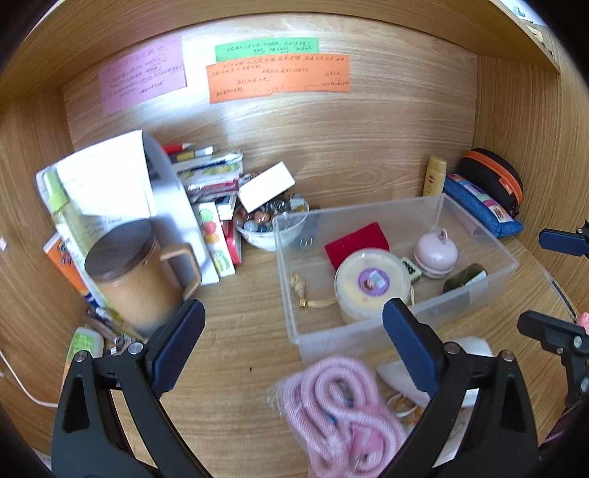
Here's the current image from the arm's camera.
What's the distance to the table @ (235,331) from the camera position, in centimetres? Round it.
23 centimetres

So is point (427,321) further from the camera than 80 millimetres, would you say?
Yes

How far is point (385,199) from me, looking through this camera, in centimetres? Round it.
41 centimetres

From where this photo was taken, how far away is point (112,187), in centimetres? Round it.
14 centimetres

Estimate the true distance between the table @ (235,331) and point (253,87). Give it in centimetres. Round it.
31 centimetres

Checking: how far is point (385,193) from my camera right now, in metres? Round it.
0.41 metres

